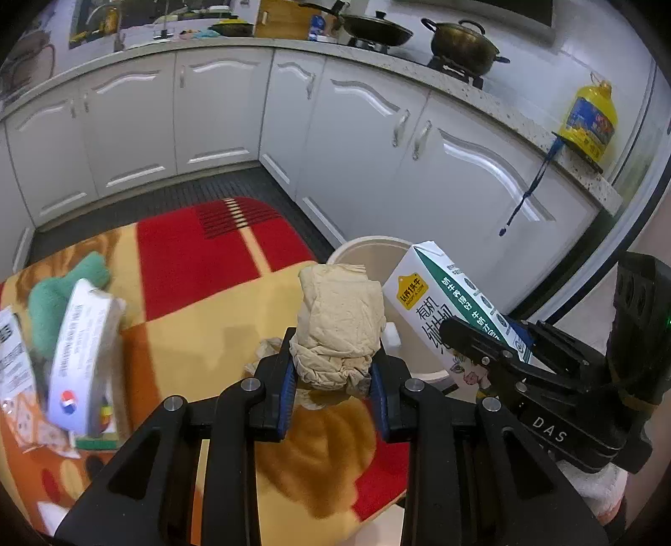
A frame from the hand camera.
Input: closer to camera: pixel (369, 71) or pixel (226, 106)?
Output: pixel (369, 71)
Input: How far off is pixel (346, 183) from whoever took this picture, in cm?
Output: roughly 81.6 cm
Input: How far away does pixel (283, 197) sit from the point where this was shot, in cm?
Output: roughly 121.9 cm
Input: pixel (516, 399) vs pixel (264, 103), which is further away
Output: pixel (264, 103)
